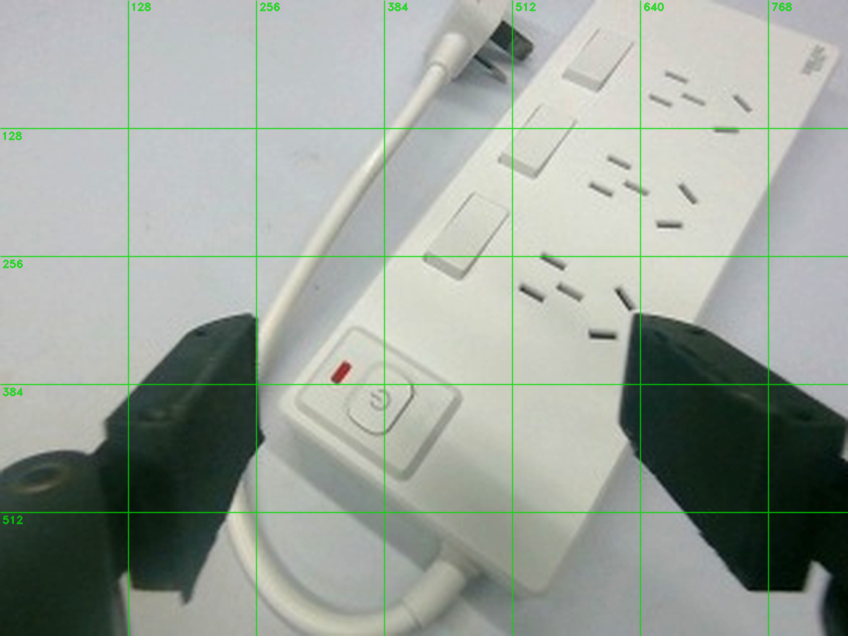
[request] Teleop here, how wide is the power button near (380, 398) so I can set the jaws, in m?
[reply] 0.018
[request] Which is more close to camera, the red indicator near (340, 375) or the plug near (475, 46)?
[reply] red indicator
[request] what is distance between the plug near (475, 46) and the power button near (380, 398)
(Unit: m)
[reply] 0.140
